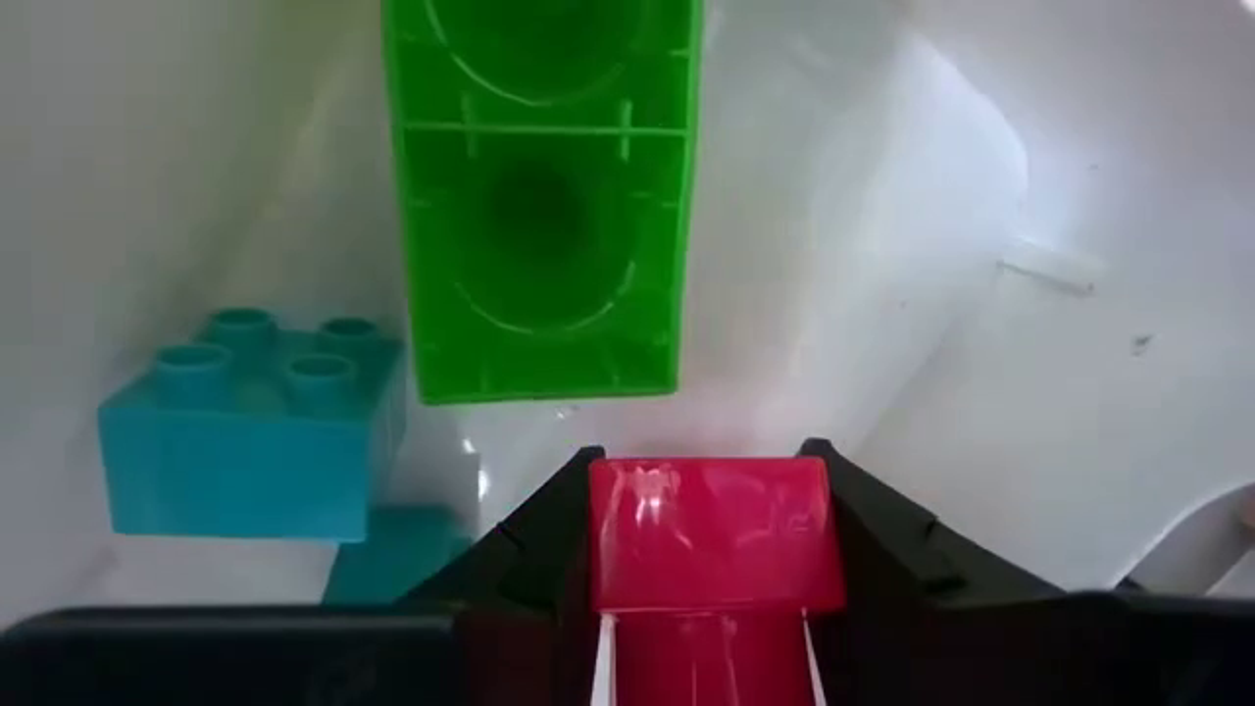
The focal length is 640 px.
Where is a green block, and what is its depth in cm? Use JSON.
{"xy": [540, 197], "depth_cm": 8.1}
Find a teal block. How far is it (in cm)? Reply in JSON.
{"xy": [246, 420], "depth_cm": 8.3}
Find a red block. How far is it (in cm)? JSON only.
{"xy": [716, 534], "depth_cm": 7.8}
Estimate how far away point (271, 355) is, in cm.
10.0
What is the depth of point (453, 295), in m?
0.080
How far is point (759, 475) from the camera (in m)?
0.080
